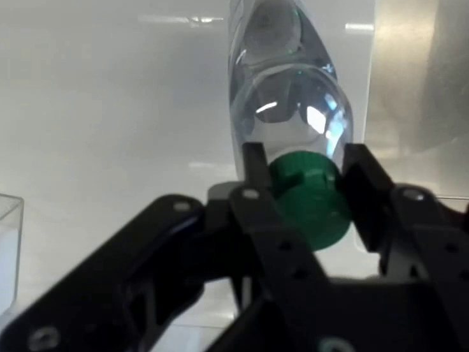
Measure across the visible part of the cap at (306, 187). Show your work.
Actual size: about 3.5 cm
Edge pixels: (296, 152), (324, 248)
Apparent size = sqrt((324 - 296)^2 + (248 - 152)^2) = 100 px
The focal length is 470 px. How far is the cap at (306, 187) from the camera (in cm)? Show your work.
Depth = focal length * actual size / apparent size = 470 * 3.5 / 100 = 16.4 cm
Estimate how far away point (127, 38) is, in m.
0.412
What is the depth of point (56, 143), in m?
0.438
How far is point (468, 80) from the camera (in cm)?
57.5
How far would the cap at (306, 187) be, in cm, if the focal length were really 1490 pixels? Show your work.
Depth = focal length * actual size / apparent size = 1490 * 3.5 / 100 = 52.1 cm
